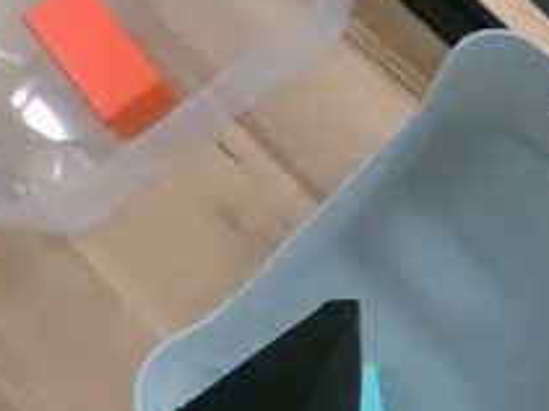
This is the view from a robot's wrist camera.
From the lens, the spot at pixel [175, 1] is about 42cm away.
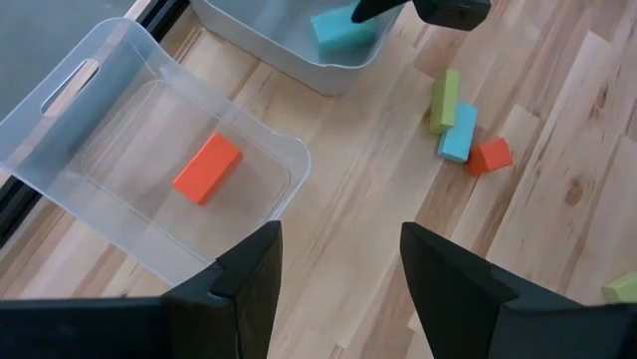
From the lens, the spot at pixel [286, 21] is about 35cm away.
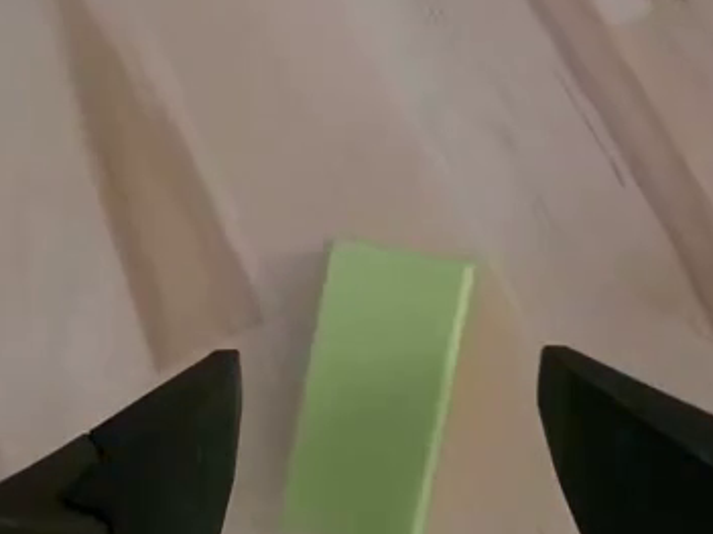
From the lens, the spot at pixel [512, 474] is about 14cm away.
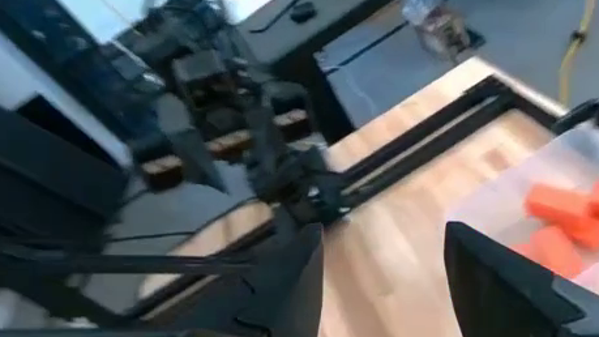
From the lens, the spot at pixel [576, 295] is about 6cm away.
